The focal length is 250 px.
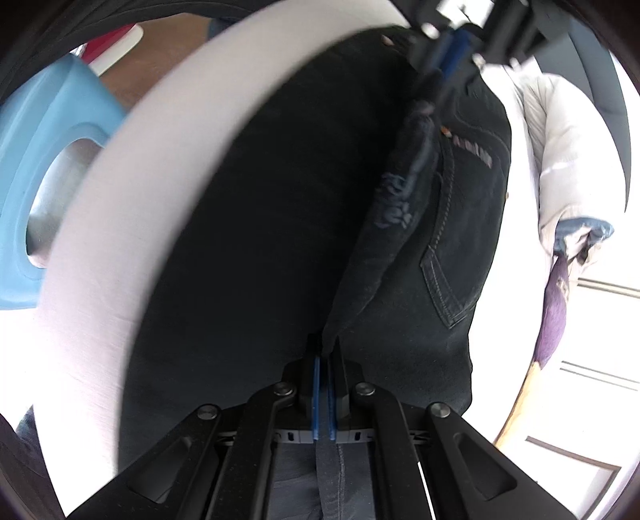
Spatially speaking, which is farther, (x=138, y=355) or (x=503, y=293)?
(x=503, y=293)

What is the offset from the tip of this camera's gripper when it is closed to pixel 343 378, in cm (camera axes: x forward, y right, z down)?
(-4.3, 0.8, 0.2)

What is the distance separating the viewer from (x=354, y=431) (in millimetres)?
66

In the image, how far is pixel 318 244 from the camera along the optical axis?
0.472ft

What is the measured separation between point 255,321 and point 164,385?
0.081m

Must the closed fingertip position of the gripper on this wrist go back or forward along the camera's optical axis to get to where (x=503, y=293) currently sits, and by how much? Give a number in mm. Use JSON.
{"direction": "forward", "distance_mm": 186}

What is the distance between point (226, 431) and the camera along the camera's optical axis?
2.50 inches

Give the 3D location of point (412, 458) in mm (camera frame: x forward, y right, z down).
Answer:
(46, 24, 46)

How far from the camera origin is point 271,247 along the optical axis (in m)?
0.138

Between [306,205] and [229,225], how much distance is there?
46 millimetres

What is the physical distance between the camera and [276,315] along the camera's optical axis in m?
0.142

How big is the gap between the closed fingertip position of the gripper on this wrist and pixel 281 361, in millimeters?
33

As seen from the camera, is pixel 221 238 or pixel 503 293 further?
pixel 503 293

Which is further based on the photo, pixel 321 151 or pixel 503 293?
pixel 503 293

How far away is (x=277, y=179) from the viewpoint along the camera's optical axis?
13.5 cm

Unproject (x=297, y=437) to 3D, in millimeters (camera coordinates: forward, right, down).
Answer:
(67, -7, 52)

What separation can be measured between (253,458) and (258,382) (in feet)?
0.325

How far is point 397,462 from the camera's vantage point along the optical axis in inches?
1.80

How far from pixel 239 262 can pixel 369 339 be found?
0.304ft

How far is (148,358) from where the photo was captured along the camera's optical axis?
125mm

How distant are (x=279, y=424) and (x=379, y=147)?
0.167 m

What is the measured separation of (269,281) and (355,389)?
0.082 m

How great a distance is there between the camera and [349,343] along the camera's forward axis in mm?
146

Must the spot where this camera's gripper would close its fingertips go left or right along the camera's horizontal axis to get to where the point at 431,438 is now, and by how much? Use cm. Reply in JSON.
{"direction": "right", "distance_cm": 3.4}

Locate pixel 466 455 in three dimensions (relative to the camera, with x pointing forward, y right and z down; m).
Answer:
(0.049, 0.045, 0.054)
